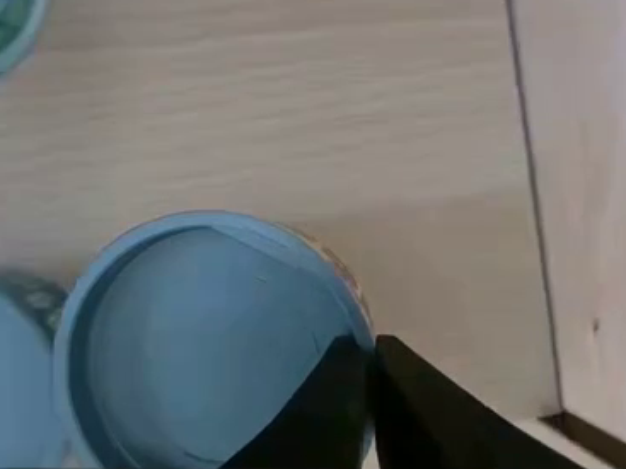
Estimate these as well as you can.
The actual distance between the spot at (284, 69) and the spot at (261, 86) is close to 0.8 centimetres.
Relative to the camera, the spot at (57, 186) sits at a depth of 15.6 centimetres.
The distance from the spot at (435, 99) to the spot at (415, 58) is 1.3 centimetres.
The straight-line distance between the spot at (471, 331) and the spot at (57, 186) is 12.8 centimetres.
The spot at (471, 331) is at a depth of 16.6 centimetres.
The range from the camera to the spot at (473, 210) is 16.6 centimetres.
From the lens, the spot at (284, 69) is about 16.2 centimetres away.
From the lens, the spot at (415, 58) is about 16.5 centimetres away.
